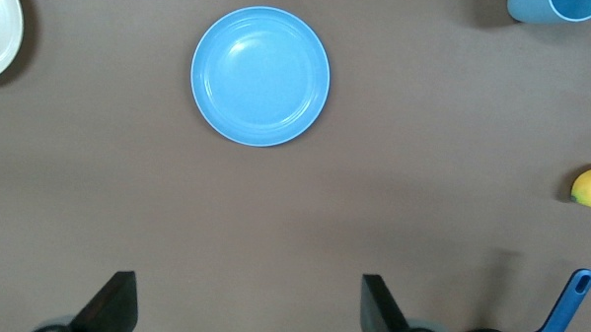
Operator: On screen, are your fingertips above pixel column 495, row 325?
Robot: yes
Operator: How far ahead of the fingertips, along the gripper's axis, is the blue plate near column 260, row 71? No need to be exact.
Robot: approx. 416 millimetres
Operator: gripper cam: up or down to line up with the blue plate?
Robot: up
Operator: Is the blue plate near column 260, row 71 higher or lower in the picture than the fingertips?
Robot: higher
